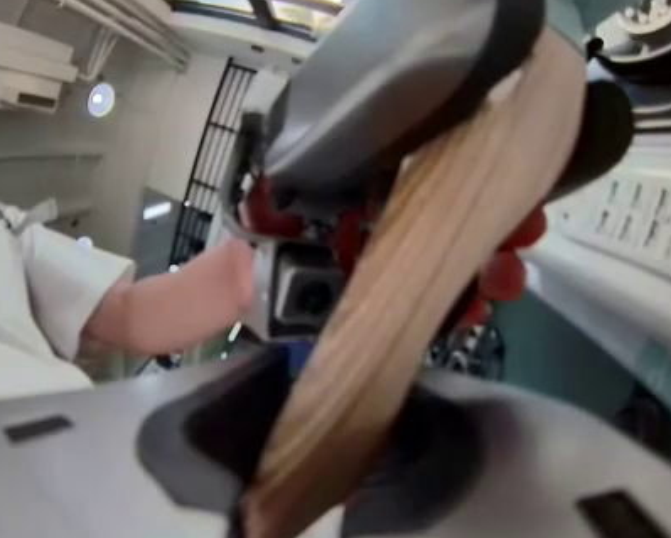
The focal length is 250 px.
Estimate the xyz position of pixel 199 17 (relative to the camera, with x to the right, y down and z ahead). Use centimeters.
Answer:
(-209.6, -392.4, 247.7)

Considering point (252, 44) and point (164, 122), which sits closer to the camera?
point (252, 44)

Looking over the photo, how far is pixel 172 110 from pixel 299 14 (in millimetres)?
3363

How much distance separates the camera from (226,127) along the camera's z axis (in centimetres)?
420.6

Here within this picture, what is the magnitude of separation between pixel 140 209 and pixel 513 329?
6.42 metres

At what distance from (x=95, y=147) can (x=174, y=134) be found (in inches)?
81.20

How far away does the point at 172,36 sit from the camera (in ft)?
9.39

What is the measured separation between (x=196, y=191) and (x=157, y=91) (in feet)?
7.76

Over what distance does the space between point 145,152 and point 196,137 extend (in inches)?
50.40

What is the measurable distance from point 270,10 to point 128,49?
3.49 m

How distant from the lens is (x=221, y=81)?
3.84m

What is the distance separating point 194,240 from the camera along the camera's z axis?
5031 mm

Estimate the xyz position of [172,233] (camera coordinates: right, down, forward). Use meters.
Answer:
(-3.592, -0.697, 4.918)

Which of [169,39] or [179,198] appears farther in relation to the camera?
[179,198]

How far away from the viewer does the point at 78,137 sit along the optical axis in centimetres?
321.9

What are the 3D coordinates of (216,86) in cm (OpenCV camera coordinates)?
(-231.2, -354.4, 386.1)

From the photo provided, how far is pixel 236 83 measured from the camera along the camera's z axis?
12.769ft

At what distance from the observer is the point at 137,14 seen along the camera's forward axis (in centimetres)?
192.2

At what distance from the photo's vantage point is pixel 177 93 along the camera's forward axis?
3.80 meters

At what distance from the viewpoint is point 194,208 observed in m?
4.77
